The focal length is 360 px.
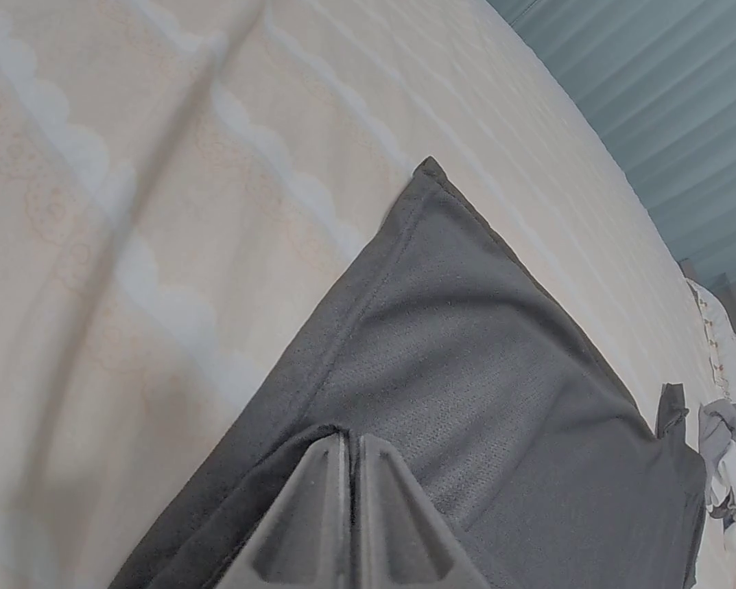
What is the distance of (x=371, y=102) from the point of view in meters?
0.20

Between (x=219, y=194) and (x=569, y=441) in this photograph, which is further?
(x=569, y=441)

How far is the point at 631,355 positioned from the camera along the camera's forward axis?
0.34 meters

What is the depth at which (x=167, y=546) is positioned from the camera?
7.4 cm

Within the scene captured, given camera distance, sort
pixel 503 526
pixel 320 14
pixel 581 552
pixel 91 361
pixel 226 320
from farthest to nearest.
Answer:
pixel 320 14 → pixel 581 552 → pixel 503 526 → pixel 226 320 → pixel 91 361

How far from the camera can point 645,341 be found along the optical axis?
405mm

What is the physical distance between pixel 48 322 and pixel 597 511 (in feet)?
0.98

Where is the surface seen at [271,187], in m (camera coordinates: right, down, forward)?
(-0.039, -0.043, 0.137)

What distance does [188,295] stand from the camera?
0.10 meters

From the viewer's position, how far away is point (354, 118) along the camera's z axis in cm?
18.7

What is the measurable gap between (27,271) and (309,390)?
0.09 meters

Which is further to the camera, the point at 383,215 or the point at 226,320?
the point at 383,215

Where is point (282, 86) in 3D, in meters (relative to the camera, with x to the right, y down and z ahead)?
(-0.044, -0.107, 0.162)

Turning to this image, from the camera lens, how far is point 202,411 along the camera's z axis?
95 millimetres

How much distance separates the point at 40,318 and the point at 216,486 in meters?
0.07

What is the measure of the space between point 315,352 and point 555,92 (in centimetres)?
95.9

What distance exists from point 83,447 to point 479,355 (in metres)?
0.16

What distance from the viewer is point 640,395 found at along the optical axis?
327mm

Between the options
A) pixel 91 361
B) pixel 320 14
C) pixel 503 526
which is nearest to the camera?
pixel 91 361

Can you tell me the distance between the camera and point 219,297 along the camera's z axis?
11.0 centimetres

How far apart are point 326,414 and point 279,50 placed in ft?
0.63

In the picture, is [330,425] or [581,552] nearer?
[330,425]

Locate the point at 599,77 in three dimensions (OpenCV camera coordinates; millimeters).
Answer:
(901, -804, 1072)
